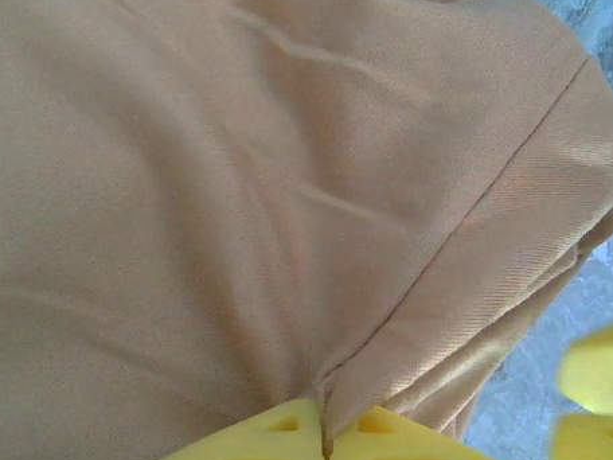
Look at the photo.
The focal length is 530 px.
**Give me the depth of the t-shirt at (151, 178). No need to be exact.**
11 centimetres

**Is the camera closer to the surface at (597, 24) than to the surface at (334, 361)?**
No

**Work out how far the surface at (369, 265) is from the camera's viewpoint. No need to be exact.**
10 centimetres

